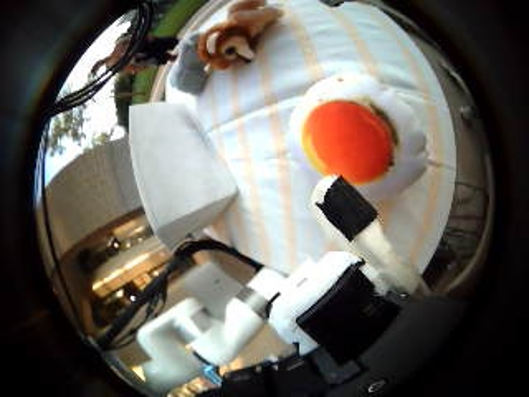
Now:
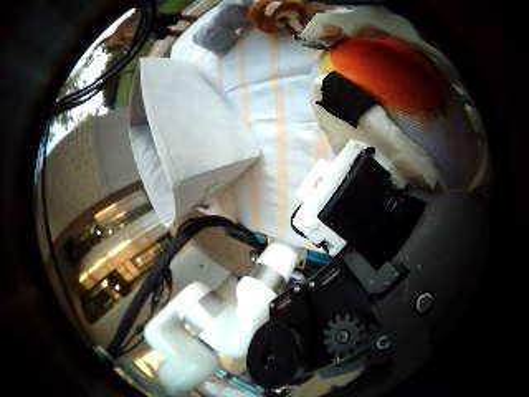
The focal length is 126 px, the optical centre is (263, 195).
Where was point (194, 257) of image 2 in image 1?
[210, 271]
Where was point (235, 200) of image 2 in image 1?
[226, 227]
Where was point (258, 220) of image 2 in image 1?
[247, 246]
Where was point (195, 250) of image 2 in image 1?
[212, 265]
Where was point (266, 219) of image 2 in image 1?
[252, 245]
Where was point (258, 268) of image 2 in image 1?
[246, 293]
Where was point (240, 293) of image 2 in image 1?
[228, 313]
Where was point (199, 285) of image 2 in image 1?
[192, 301]
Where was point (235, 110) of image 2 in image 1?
[215, 149]
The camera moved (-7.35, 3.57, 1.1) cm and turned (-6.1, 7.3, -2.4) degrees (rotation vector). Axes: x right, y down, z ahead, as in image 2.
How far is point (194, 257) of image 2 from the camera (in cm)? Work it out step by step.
Match in image 1: (210, 271)
Lens distortion: too large to triangulate
Depth by eye ≈ 350.4 cm
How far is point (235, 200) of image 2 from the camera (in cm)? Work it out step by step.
Match in image 1: (226, 227)
Lens distortion: small
Corrected for the turn = (226, 227) rotated by (6.1, -7.3, 2.4) degrees = (208, 212)
Shift in x = 208 − 235 = -27 px
Pixels from centre = 208 − 263 = -55 px
Depth = (focal length × move right − pixels from centre × move ahead) ÷ shift = (126 × (-7.35) − (-55) × 1.1) ÷ (-27) = (-926.1 − (-60.5)) ÷ (-27) = -865.6 ÷ (-27) = 32.1 cm
